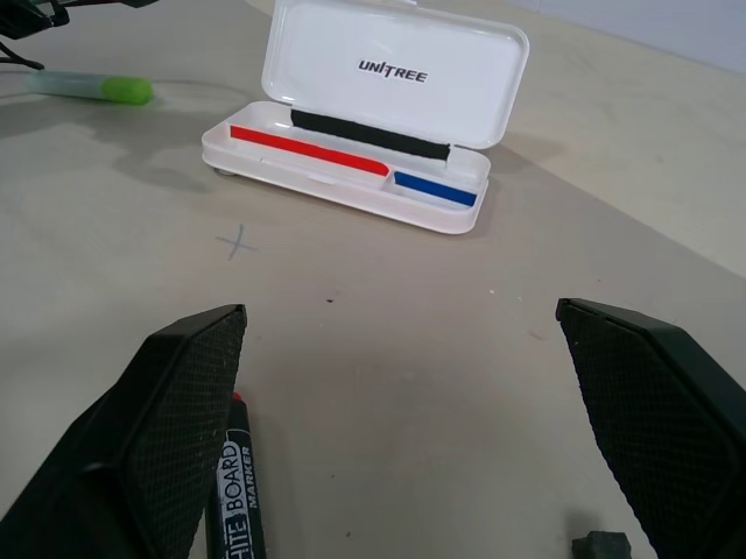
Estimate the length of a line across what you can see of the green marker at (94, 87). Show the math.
Actual size ≈ 10.9 cm
Edge pixels: (30, 83), (153, 92)
Size in the image = sqrt((153 - 30)^2 + (92 - 83)^2) = 123 px
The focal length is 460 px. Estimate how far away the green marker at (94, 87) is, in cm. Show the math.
Depth = focal length * actual size / size in the image = 460 * 10.9 / 123 = 40.8 cm
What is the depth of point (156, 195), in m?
0.318
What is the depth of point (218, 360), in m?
0.085
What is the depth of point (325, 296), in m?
0.252
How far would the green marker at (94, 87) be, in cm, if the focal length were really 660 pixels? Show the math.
Depth = focal length * actual size / size in the image = 660 * 10.9 / 123 = 58.5 cm
